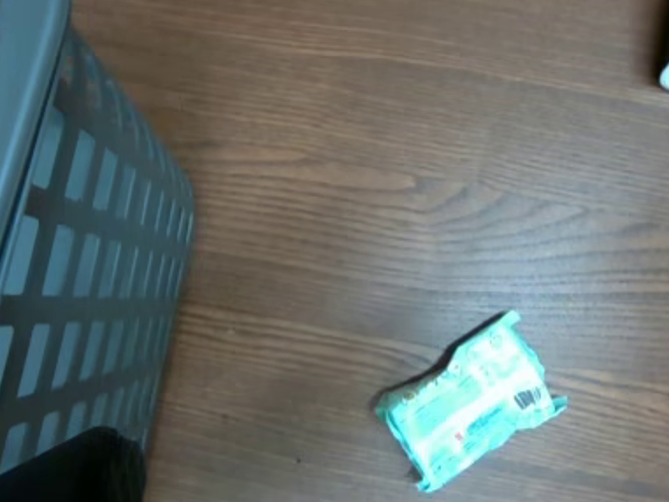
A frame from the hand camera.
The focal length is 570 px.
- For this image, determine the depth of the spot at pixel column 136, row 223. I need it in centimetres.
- 28.6 cm.
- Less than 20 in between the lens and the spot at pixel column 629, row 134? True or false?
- True.
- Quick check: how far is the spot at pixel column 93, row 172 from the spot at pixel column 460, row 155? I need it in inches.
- 10.7 in.
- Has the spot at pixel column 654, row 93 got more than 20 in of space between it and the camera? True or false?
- False.
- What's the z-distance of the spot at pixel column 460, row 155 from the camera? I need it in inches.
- 16.7 in.
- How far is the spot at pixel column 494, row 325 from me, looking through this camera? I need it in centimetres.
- 38.5 cm.
